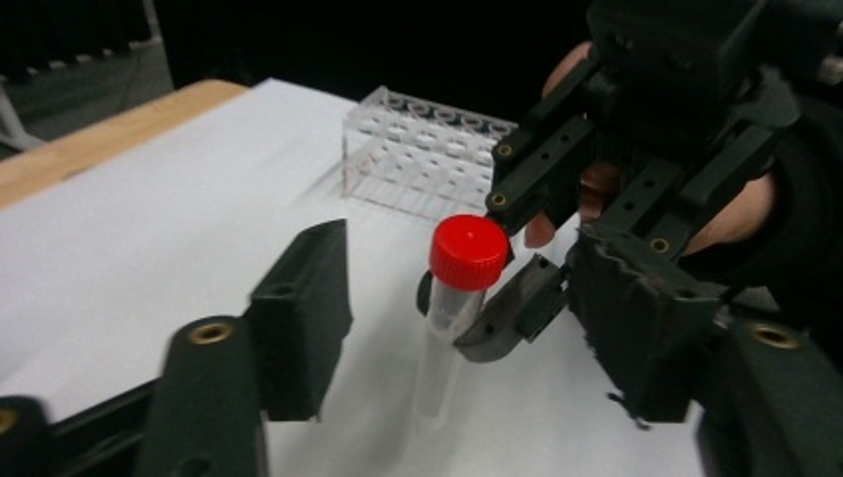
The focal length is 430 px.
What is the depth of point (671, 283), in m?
0.072
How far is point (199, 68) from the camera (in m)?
1.333
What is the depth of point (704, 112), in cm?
14.3
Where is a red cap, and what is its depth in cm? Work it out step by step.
Pixel: (470, 249)
Edge pixels: (431, 245), (505, 260)
Apparent size = sqrt((505 - 431)**2 + (260 - 245)**2) = 76 px
Actual size ~ 2.0 cm
Depth = focal length * actual size / apparent size = 430 * 2.0 / 76 = 11.3 cm
